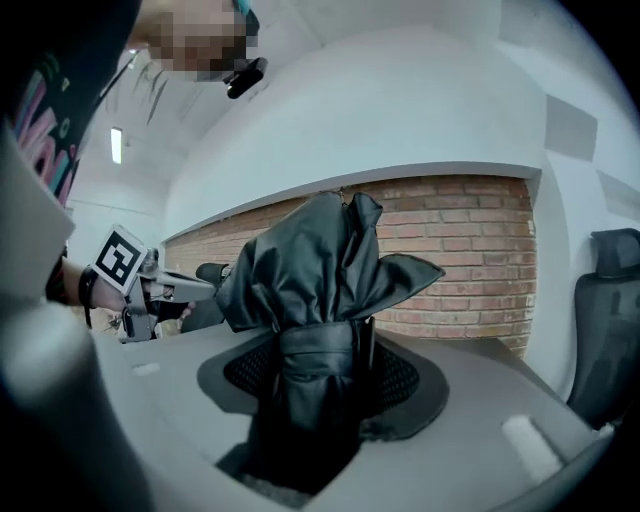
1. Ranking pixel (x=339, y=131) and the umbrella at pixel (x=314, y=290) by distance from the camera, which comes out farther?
Pixel (x=339, y=131) is deeper.
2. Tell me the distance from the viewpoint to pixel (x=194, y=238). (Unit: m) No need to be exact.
Roughly 1.57 m.
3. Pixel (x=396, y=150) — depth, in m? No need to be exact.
The camera is 0.46 m from pixel (x=396, y=150).
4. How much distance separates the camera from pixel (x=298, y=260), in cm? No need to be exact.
9 cm or so.
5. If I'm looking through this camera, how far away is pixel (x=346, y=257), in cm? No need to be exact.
Approximately 9 cm.
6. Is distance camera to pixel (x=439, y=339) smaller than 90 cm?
Yes.
